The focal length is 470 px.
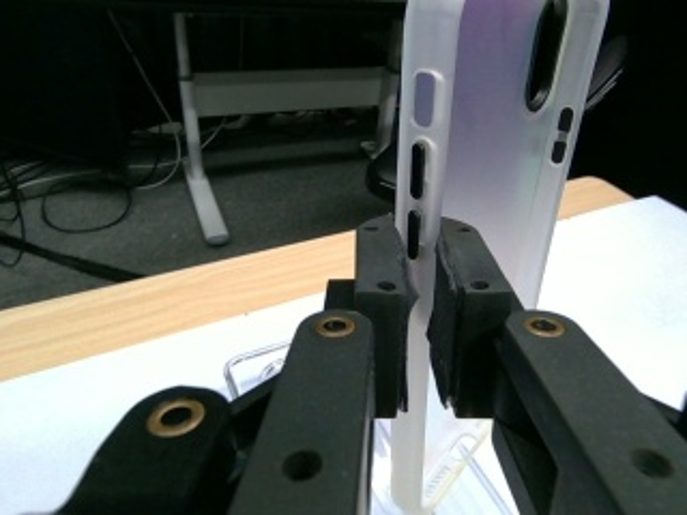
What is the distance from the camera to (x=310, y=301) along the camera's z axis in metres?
0.417

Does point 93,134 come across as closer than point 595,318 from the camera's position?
No

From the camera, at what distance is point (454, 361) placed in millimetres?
82

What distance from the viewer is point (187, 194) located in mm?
1655

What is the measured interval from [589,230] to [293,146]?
161.6 centimetres

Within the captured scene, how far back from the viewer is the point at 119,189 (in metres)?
1.638

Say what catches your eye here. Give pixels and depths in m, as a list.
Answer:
- case [488,140]: 0.143 m

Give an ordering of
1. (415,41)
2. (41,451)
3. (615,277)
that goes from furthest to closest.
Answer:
(615,277)
(41,451)
(415,41)

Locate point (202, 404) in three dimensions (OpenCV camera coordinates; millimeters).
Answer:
(-18, 19, 63)

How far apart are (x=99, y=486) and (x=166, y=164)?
1868mm

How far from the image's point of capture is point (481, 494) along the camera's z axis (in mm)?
291

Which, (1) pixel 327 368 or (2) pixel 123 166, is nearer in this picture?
(1) pixel 327 368

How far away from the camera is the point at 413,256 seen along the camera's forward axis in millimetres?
105

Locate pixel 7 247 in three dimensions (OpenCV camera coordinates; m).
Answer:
(-0.925, -0.027, 1.366)

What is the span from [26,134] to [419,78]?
1.859 m

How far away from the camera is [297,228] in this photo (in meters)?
1.570

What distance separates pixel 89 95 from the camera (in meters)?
1.491

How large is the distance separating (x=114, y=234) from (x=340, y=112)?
4.213 ft
